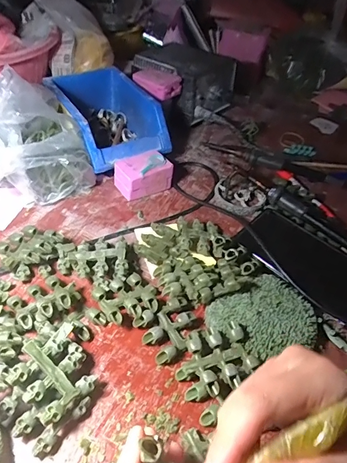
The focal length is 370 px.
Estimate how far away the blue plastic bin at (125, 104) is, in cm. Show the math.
Edges: (53, 77), (107, 172)
Actual span ≈ 16.5 cm
Span in the image = √((107 − 53)² + (172 − 77)²) = 109 px
Distance = focal length × actual span / span in the image = 370 × 16.5 / 109 = 56.0 cm
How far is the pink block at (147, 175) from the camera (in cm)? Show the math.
Edges: (114, 184), (173, 166)
Actual span ≈ 8.4 cm
Span in the image = √((173 − 114)² + (184 − 166)²) = 62 px
Distance = focal length × actual span / span in the image = 370 × 8.4 / 62 = 50.1 cm
